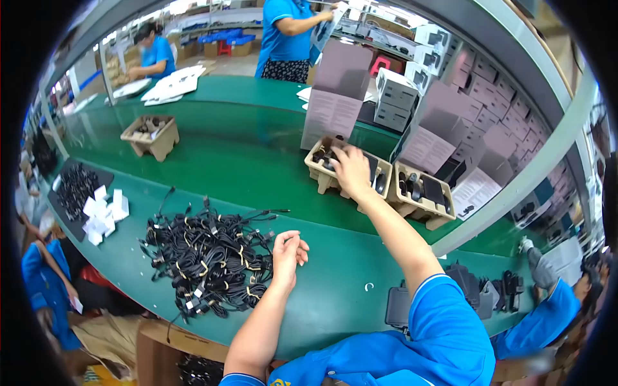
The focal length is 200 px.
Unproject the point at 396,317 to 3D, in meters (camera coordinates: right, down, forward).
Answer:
(0.194, 0.286, 0.403)

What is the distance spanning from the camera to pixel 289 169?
1.934 ft

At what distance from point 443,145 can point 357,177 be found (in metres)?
0.346

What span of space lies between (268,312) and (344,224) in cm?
28.5

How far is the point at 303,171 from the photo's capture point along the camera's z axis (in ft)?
1.990

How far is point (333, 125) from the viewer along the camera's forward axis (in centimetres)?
58.1

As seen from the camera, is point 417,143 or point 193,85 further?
point 193,85

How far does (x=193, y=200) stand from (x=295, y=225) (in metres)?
0.293

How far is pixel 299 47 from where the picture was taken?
86.2 cm

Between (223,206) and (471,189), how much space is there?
785 mm

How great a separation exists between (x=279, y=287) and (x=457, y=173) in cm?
69.7

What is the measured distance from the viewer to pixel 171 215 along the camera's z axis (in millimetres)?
413

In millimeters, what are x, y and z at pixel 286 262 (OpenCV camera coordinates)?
(-59, 114, 357)

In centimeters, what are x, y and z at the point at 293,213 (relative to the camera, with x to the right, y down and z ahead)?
(-6.2, 2.8, 50.6)

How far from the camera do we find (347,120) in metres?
0.547

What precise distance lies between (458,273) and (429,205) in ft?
0.792

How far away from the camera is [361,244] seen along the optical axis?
18.89 inches

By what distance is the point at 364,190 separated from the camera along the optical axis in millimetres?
413

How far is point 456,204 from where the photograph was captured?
0.638 m
